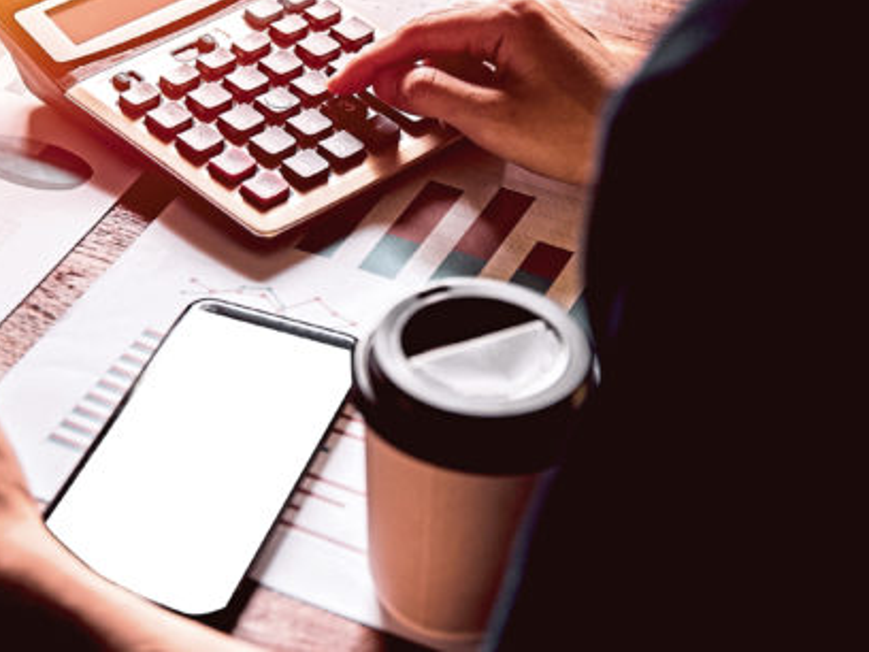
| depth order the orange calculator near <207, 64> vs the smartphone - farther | the orange calculator |
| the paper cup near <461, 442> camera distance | 61.2 centimetres |
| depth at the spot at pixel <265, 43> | 88.4 centimetres |
